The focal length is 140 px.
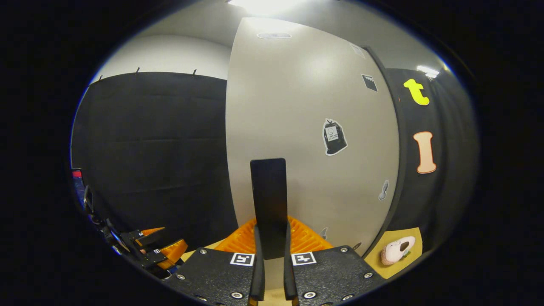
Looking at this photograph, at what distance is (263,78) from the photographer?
0.151 meters

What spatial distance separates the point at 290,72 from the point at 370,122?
0.454ft

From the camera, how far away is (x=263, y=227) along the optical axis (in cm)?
12.1

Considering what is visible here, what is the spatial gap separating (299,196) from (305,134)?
8.5cm

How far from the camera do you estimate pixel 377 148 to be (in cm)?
15.4

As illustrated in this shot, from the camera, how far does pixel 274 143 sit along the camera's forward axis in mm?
151

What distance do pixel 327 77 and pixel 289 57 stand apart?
0.068 m

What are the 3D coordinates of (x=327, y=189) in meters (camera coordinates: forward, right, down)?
(0.157, 0.069, 0.048)

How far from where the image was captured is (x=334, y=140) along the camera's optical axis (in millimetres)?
156

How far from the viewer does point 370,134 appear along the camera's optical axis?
0.154 metres

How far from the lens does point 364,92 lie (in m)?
0.152

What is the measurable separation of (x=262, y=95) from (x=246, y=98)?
0.021 metres

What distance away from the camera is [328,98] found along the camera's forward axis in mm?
154

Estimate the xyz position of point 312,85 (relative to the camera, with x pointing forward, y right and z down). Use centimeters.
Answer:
(15.3, 5.2, -10.8)

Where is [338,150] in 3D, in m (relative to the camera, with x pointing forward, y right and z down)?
(0.157, 0.082, -0.008)

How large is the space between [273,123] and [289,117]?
2.1 cm

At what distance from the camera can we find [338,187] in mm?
157

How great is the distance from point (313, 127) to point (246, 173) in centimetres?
10.0
